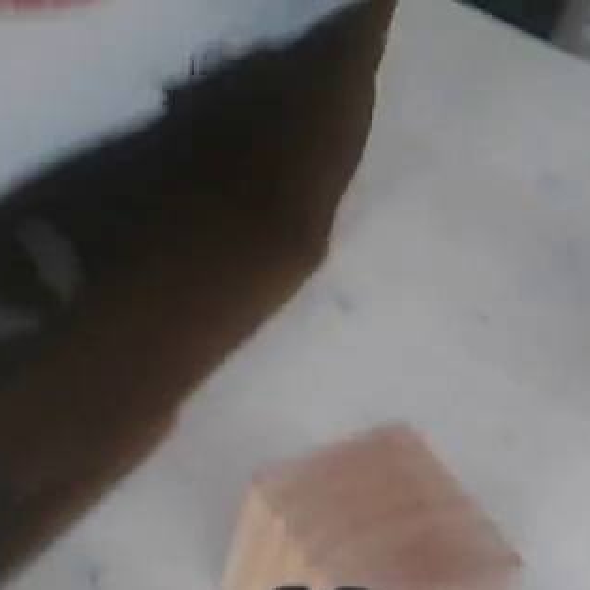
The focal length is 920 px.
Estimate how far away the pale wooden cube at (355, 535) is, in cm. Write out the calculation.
True span ≈ 8.1 cm
Endpoints: (244, 504), (515, 580)
Apparent span = √((515 − 244)² + (580 − 504)²) = 281 px
Depth = focal length × true span ÷ apparent span = 920 × 8.1 ÷ 281 = 26.5 cm
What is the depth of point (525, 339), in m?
0.439
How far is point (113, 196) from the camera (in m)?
0.252
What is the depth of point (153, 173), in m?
0.265
